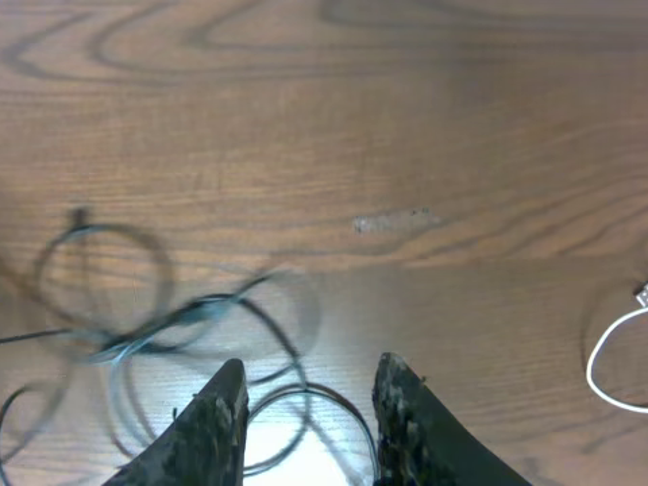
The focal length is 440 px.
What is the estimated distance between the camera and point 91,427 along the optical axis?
16.41 inches

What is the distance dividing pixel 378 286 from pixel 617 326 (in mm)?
220

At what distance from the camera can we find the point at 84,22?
438 millimetres

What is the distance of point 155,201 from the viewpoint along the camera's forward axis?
42.7 cm

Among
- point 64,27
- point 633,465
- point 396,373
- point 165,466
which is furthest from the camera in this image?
point 64,27

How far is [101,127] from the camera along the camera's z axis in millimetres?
432

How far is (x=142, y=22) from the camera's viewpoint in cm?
43.7

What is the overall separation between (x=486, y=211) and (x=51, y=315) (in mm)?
438

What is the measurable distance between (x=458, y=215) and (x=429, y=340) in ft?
0.398

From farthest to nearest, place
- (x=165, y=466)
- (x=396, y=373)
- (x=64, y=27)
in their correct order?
(x=64, y=27), (x=396, y=373), (x=165, y=466)

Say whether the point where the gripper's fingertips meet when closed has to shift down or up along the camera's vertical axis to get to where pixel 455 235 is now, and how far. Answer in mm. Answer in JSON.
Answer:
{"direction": "up", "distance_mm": 41}

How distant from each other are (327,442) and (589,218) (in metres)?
0.323

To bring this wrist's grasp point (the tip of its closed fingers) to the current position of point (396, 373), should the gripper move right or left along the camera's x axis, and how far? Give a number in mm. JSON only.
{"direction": "right", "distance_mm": 19}

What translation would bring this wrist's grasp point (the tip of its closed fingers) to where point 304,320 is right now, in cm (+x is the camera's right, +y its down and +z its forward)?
(-1.4, 4.0, 32.4)

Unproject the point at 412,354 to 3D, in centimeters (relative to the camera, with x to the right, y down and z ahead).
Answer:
(8.2, 10.4, 41.6)

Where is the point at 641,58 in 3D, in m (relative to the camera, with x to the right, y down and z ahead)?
(0.301, -0.174, 0.426)

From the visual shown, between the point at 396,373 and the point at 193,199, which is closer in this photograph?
the point at 396,373

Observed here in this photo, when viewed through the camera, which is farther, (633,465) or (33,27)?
(33,27)

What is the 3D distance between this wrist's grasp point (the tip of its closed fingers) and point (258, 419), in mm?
352

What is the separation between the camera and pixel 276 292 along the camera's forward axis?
1.380 ft

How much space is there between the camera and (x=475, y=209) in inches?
16.59

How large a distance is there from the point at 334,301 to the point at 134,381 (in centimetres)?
21.1

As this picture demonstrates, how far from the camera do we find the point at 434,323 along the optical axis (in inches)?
16.41

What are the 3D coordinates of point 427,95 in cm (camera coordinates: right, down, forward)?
(10.0, -14.3, 42.8)

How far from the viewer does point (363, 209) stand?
1.389ft

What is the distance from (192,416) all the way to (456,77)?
43.4cm
